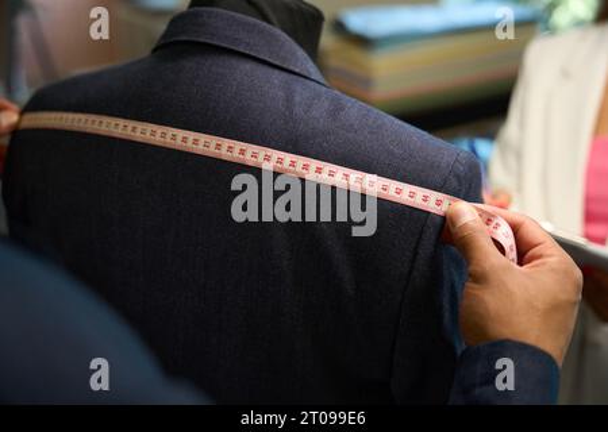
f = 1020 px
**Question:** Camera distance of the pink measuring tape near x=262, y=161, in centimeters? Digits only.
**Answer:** 94

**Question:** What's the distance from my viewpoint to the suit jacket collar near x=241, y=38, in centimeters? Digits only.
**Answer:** 98

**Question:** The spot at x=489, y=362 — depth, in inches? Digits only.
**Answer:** 35

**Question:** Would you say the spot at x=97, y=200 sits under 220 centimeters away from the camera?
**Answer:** yes

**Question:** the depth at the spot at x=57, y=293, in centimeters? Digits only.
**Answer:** 79

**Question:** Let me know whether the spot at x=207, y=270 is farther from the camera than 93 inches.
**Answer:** no

